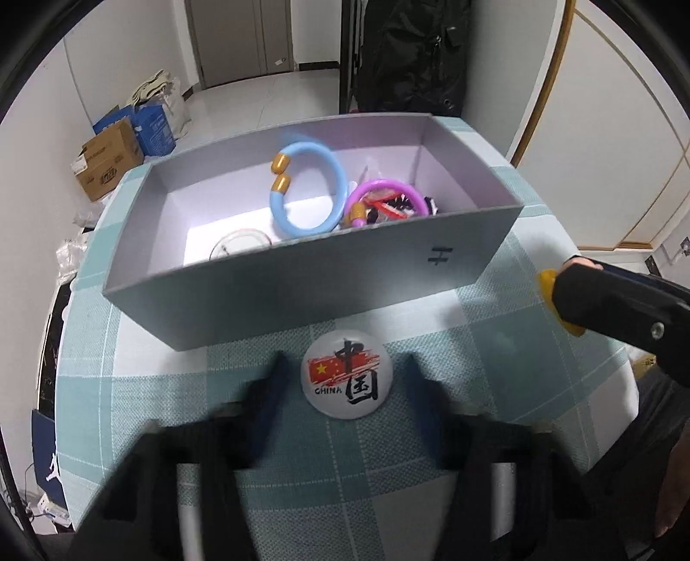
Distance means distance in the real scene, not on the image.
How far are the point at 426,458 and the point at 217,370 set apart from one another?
110 millimetres

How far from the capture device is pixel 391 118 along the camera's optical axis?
0.140 meters

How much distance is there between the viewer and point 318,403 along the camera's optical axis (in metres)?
0.110

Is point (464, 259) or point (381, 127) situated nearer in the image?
point (464, 259)

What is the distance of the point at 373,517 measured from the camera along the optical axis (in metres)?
0.086

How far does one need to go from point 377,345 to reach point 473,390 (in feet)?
0.183

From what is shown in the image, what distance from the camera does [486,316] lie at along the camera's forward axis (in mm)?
137

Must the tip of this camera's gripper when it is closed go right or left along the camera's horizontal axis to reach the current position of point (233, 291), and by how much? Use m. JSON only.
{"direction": "left", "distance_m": 0.041}

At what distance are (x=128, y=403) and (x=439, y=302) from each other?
189 millimetres

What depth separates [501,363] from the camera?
12.2cm

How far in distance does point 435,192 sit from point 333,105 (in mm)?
1449

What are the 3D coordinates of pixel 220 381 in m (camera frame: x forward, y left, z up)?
(0.118, 0.062, -0.044)

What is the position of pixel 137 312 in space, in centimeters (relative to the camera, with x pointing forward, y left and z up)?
(8.6, 8.6, -0.8)

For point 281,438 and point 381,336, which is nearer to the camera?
point 281,438

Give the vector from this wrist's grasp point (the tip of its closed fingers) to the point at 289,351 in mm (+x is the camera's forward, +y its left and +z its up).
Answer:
(-4, 27, 6)

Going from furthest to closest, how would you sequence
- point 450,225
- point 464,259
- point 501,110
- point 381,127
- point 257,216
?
point 501,110
point 257,216
point 381,127
point 464,259
point 450,225

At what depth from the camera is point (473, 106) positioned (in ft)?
1.141

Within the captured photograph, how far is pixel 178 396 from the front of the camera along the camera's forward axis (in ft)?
0.366

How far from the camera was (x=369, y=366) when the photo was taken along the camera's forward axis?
115mm

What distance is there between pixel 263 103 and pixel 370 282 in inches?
66.90

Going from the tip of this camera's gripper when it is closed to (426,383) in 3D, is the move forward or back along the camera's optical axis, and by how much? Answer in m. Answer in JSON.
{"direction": "back", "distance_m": 0.039}

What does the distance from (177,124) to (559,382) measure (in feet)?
5.552

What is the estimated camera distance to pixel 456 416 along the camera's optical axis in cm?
7.2

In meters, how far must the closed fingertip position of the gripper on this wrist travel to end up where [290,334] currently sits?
0.031

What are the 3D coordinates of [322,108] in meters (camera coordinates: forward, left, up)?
(1.182, 0.120, 1.000)

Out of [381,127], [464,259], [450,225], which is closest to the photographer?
[450,225]
